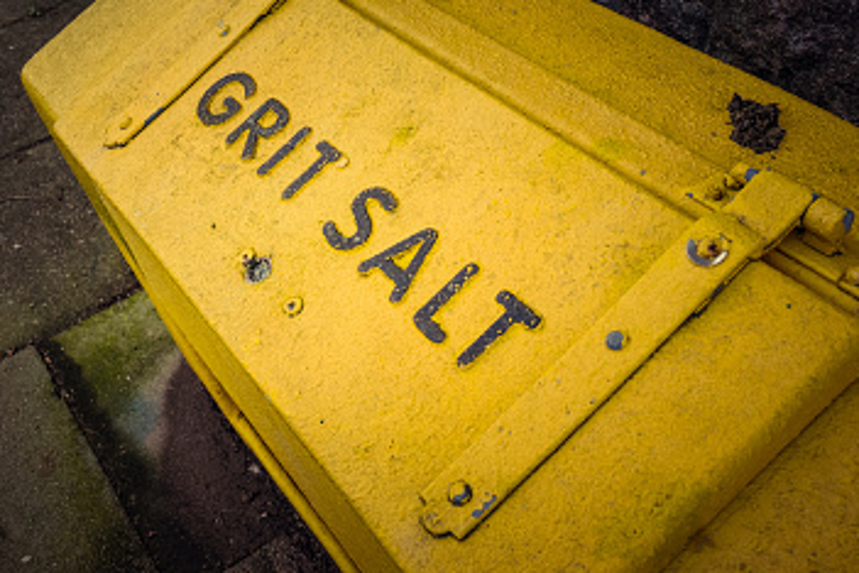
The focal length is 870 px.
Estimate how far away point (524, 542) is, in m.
0.599
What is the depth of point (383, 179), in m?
0.750
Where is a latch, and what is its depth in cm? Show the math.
Location: (617, 348)
Opposite edges: (427, 525), (794, 182)
Span in pixels = √((794 - 427)² + (525 - 182)²) = 502 px
Real span ≈ 36.0 cm
Distance = focal length · real span / span in pixels = 870 · 36.0 / 502 = 62.4 cm
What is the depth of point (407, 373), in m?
0.675
